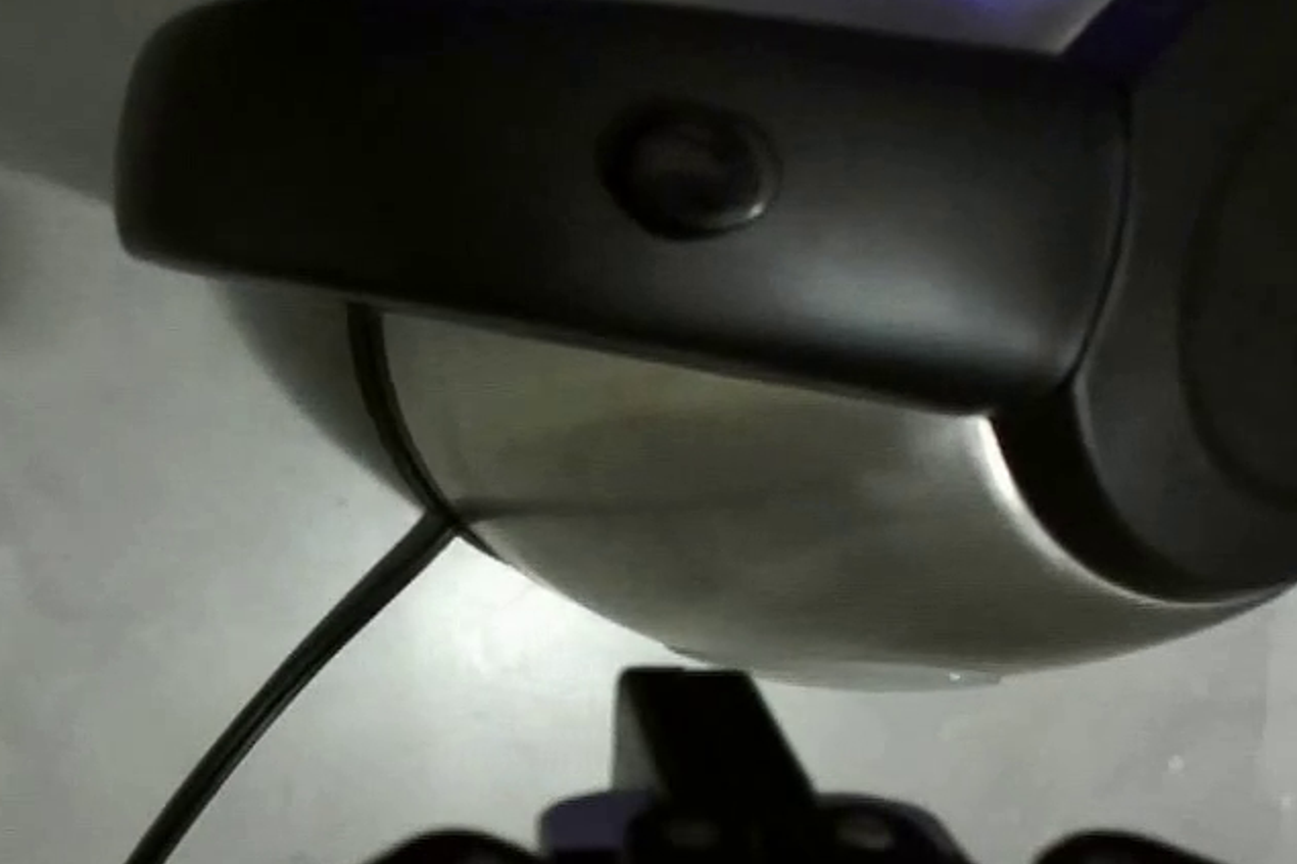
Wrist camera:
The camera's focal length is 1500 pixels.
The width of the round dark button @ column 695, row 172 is 1.9 cm.
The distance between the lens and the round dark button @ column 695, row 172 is 16.3 cm.
